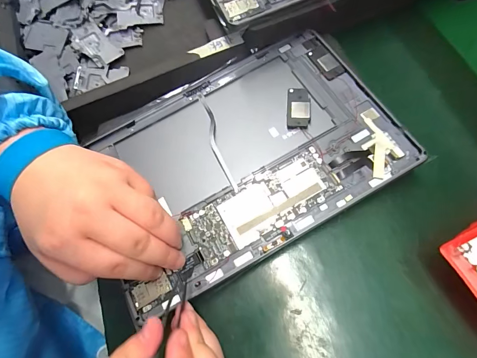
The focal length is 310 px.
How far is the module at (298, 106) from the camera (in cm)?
27.2
